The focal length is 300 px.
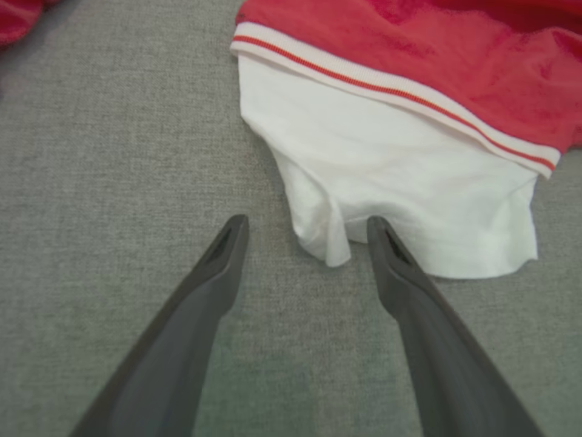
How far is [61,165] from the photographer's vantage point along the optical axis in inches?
4.31

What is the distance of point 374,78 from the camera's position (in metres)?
0.14

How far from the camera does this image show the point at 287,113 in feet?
0.43

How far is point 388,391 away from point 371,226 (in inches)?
2.44

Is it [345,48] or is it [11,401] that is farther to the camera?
[345,48]

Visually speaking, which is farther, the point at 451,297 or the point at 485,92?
the point at 485,92

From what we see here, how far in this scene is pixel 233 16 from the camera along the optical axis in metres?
0.15

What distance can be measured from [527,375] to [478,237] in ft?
0.20

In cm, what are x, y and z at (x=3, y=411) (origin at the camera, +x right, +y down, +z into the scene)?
(-8.8, 6.0, 8.9)

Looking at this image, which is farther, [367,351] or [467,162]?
[467,162]

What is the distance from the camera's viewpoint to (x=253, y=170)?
4.74 inches

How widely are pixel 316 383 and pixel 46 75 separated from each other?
16.3 cm

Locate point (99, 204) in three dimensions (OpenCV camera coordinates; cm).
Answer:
(-6.9, -0.5, 10.8)

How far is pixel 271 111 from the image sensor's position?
12.8 cm

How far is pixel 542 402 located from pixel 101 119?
8.47 inches

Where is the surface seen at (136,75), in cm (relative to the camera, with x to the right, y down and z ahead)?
(-6.7, -6.2, 12.6)

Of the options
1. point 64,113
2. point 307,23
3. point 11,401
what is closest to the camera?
point 11,401

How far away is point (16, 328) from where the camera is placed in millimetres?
94

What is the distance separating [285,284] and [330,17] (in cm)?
13.5

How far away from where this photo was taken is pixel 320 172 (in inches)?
4.58

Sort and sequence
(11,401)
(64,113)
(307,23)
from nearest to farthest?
(11,401)
(64,113)
(307,23)

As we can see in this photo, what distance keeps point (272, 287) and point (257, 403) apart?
0.126ft

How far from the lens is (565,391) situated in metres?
0.12
